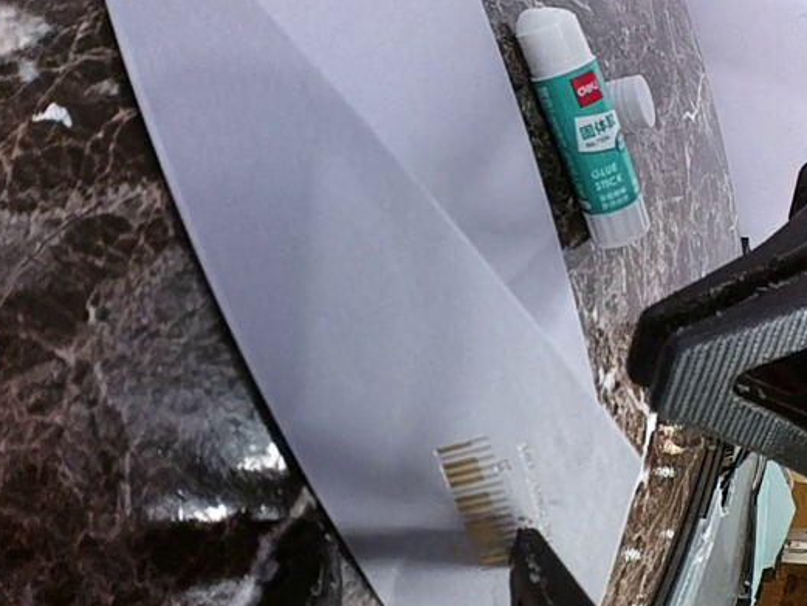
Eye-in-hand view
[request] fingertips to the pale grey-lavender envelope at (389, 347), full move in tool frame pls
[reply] It's 8 millimetres left, 29 millimetres up and 30 millimetres forward.
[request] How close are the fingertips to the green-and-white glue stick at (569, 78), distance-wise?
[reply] Estimated at 139 millimetres.
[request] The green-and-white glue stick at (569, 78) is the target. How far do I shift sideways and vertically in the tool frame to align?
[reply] To line the gripper up with the green-and-white glue stick at (569, 78) in its own frame, it should move 45 millimetres right and 80 millimetres up.
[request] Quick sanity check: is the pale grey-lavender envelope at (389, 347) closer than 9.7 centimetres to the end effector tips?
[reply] yep
